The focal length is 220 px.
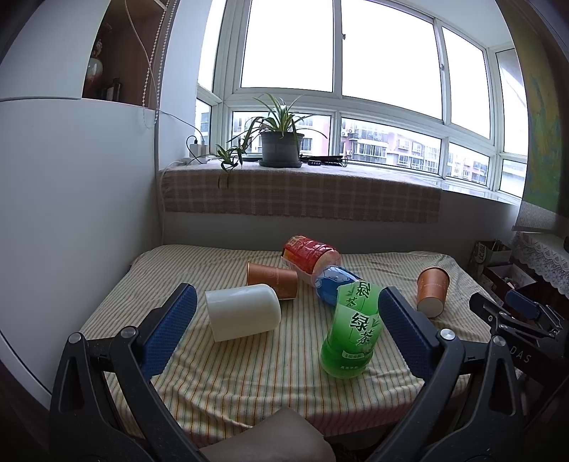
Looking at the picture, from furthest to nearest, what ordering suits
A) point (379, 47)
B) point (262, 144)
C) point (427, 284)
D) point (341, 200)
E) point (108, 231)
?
point (379, 47) > point (262, 144) > point (341, 200) > point (108, 231) > point (427, 284)

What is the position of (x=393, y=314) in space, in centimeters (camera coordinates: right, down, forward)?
(5.2, 4.1, 9.1)

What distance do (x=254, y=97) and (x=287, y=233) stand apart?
97.5 cm

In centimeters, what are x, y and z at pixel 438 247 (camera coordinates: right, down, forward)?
(57.4, 6.6, 66.9)

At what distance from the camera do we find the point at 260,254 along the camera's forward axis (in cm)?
53.3

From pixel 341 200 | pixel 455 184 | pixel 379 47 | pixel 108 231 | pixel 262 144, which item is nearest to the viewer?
pixel 108 231

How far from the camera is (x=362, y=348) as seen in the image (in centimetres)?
19.8

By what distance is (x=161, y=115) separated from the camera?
531mm

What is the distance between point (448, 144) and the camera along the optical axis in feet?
3.97

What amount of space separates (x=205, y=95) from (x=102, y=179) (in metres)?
0.79

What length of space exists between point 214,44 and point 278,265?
1334 mm

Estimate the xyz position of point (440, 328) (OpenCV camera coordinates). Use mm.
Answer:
(269, 171, 282)

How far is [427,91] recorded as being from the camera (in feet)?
3.68

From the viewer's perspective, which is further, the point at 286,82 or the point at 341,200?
the point at 286,82

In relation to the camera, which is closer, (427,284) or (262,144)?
(427,284)

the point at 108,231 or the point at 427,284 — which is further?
the point at 108,231

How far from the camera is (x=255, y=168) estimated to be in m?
0.61

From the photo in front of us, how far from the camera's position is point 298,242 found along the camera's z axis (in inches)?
16.83

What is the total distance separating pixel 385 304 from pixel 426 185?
680 mm

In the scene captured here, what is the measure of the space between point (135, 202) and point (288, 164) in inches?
19.01

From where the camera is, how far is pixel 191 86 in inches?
26.52

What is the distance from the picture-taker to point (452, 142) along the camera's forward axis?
3.961ft

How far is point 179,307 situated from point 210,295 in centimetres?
18.4
